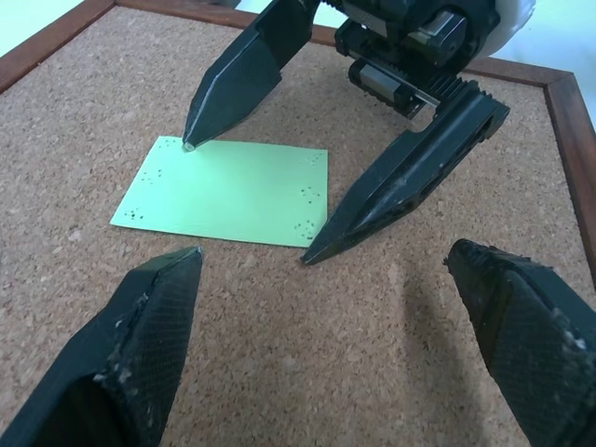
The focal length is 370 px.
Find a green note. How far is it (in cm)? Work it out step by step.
Pixel: (228, 190)
Edges: (133, 180), (326, 200)
Span in pixels = sqrt((326 - 133)^2 + (200 - 180)^2) = 194 px
Actual span: about 7.5 cm
Distance from the camera = focal length * actual span / span in pixels = 370 * 7.5 / 194 = 14.3 cm
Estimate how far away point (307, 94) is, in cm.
18.3
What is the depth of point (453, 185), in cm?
15.2
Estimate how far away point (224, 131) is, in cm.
16.2
